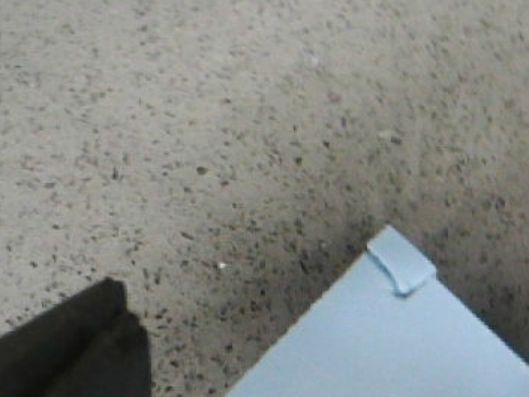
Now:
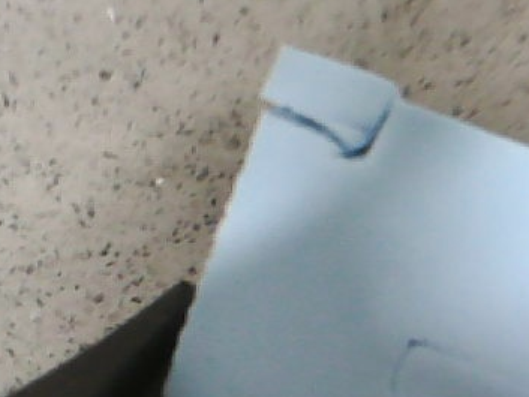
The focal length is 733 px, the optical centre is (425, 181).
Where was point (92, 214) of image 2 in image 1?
[157, 282]
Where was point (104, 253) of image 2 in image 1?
[158, 317]
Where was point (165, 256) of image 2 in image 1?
[210, 330]
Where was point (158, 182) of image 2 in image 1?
[220, 265]
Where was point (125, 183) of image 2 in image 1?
[192, 261]
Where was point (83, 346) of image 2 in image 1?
hidden
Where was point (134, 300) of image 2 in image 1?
[172, 363]
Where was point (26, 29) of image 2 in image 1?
[149, 122]
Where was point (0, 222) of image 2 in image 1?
[79, 272]
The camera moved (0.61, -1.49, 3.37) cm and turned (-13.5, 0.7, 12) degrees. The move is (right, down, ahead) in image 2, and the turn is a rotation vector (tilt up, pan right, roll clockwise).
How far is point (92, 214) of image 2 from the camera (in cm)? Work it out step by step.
Match in image 1: (157, 282)
Lens distortion: small
With the camera's turn undone = (157, 282) rotated by (13.5, -0.7, -12) degrees = (159, 164)
Disparity in x = 159 - 92 = 67 px
Pixels from centre = 159 - 425 = -266 px
Depth = (focal length * move right - pixels from centre * move ahead) / disparity = (733 * 0.61 - (-266) * 3.37) / 67 = (447.13 - (-896.42)) / 67 = 1343.55 / 67 = 20.1 cm
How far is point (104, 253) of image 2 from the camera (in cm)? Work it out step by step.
Match in image 1: (158, 317)
Lens distortion: small
With the camera's turn undone = (158, 317) rotated by (13.5, -0.7, -12) degrees = (170, 196)
Disparity in x = 170 - 104 = 66 px
Pixels from centre = 170 - 425 = -255 px
Depth = (focal length * move right - pixels from centre * move ahead) / disparity = (733 * 0.61 - (-255) * 3.37) / 66 = (447.13 - (-859.35)) / 66 = 1306.48 / 66 = 19.8 cm
